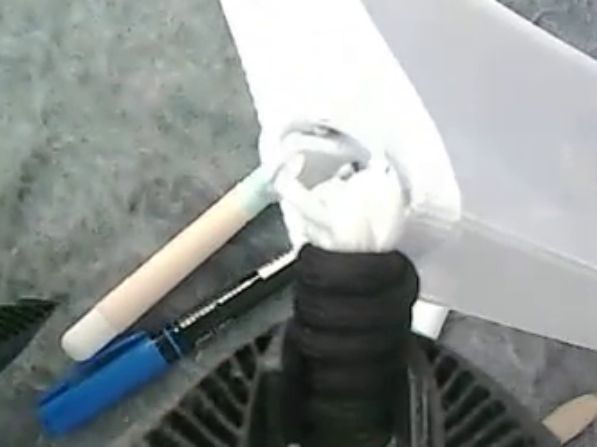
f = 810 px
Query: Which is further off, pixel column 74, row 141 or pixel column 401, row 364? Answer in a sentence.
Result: Pixel column 74, row 141 is further away.
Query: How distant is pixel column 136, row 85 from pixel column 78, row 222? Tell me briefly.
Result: approx 58 millimeters
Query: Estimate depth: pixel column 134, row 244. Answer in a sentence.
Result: It's about 293 millimeters away.
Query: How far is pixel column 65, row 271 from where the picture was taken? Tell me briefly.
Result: 290 millimeters or so.
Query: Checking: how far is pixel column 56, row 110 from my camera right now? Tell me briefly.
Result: 311 millimeters.
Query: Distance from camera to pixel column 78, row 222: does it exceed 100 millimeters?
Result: Yes
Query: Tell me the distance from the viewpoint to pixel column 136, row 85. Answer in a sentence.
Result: Its depth is about 317 millimeters.
